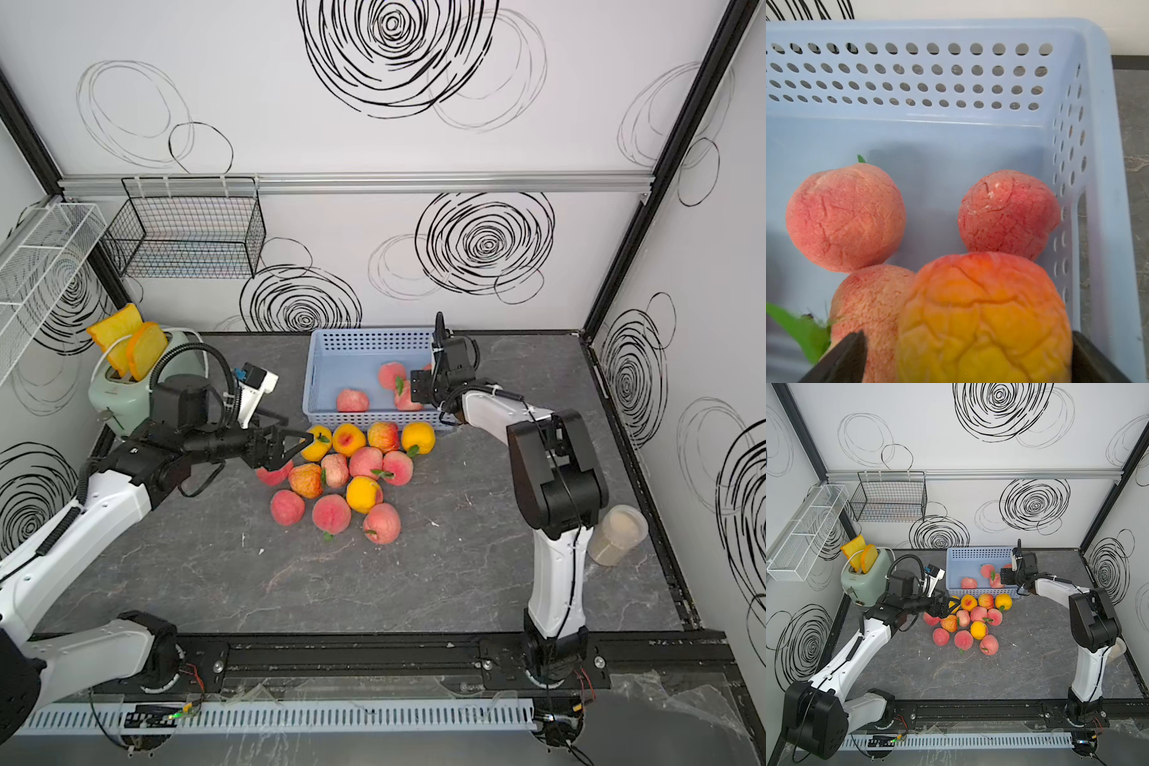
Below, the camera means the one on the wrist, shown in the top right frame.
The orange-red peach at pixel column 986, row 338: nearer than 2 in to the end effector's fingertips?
Yes.
